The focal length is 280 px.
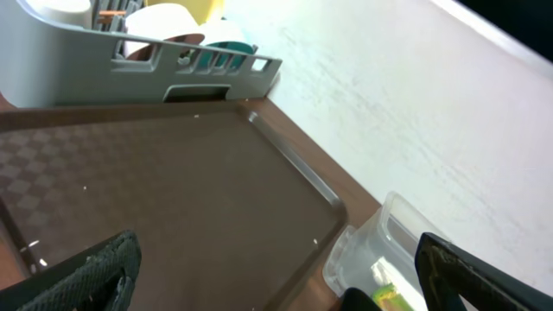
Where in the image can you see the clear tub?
[379,250]

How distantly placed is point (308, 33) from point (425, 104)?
11.21 inches

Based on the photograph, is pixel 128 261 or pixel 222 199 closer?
pixel 128 261

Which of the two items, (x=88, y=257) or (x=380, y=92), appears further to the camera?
(x=380, y=92)

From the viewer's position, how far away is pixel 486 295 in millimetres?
61

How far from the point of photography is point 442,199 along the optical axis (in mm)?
547

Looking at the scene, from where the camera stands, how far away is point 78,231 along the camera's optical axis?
0.22 meters

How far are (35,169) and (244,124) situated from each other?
1.047 ft

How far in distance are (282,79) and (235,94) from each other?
0.15m

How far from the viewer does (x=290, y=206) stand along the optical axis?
41.2 cm

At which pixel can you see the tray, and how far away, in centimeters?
[155,190], 29.7 centimeters

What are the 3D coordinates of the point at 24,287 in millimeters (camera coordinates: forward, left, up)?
(60, 54, -29)

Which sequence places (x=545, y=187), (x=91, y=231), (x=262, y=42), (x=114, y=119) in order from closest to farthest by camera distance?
(x=91, y=231)
(x=114, y=119)
(x=545, y=187)
(x=262, y=42)

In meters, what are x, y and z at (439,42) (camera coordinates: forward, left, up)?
(0.501, -0.298, 0.201)

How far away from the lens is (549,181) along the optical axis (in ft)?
1.52

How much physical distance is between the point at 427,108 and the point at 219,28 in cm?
40.6

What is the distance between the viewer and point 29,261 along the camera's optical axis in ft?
0.63

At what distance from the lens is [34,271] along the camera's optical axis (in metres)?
0.19

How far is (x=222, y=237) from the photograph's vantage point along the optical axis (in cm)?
30.2
